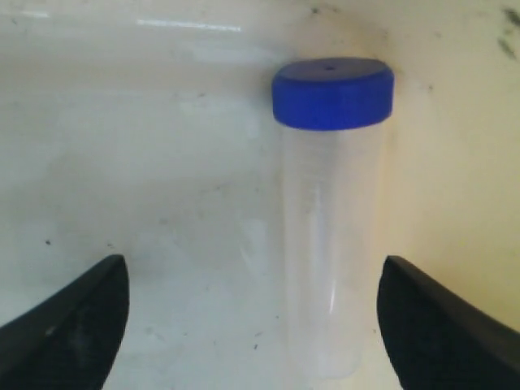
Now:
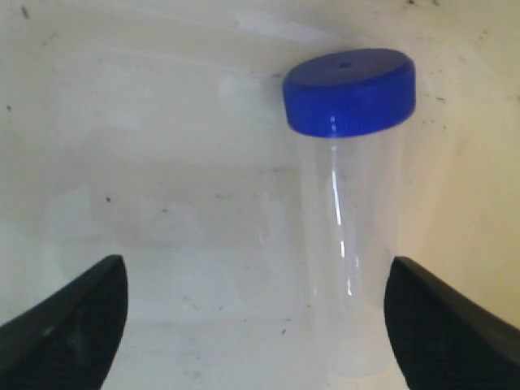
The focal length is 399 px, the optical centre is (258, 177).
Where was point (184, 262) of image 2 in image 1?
hidden
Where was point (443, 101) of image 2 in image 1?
hidden
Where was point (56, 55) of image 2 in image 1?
out of view
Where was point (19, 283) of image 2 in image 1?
out of view
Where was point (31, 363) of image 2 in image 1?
on the gripper
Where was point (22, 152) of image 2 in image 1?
out of view
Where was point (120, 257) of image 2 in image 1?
on the gripper
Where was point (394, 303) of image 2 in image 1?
on the gripper
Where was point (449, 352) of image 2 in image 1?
on the gripper
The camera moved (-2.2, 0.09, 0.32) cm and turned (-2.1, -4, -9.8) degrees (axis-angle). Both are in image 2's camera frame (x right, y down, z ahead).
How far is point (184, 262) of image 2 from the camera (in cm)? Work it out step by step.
Same point in image 1: hidden, so can't triangulate
Depth ≈ 13.1 cm
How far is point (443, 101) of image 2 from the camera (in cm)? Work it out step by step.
Same point in image 1: hidden, so can't triangulate
Depth ≈ 11.8 cm
